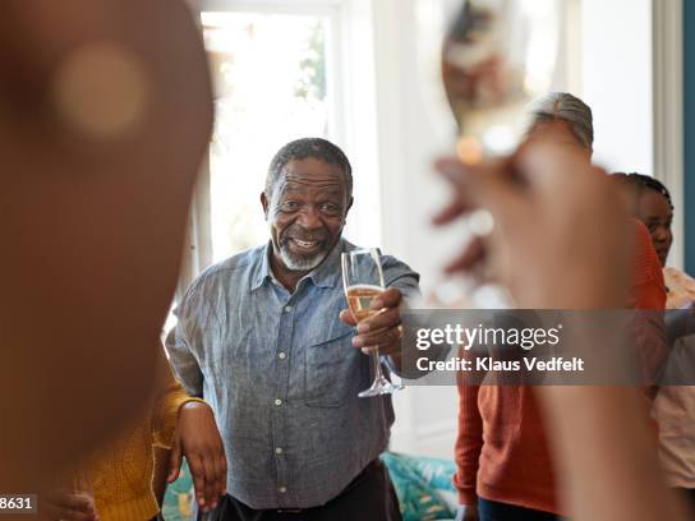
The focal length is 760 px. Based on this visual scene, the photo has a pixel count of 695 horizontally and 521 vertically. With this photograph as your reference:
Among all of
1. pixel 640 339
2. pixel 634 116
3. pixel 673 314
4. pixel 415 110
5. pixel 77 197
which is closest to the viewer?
pixel 77 197

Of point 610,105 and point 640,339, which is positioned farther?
point 610,105

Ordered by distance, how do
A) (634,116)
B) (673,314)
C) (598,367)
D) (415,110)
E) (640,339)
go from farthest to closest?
(415,110)
(634,116)
(673,314)
(640,339)
(598,367)

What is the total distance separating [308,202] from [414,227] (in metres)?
1.93

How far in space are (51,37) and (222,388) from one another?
4.65 feet

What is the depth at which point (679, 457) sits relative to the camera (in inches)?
70.2

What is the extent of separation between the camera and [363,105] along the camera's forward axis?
3.69m

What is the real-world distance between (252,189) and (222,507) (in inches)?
90.0

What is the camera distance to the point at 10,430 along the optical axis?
27 centimetres

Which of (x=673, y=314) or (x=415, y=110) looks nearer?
(x=673, y=314)

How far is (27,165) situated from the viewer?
255 millimetres

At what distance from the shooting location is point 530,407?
1531 millimetres

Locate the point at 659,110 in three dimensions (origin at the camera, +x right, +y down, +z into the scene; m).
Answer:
(1.13, -0.54, 2.76)

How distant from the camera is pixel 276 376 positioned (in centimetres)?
160

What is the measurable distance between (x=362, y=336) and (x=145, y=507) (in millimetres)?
480

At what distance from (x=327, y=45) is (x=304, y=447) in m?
2.69

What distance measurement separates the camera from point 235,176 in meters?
3.69

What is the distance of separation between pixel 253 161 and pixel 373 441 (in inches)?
92.2

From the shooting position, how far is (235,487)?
62.4 inches

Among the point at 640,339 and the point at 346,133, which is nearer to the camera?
the point at 640,339

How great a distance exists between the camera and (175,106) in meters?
0.28

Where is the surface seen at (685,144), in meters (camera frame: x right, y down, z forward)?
(1.24, -0.42, 2.81)

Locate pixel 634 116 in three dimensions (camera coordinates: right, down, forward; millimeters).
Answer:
(1055, -529, 2813)
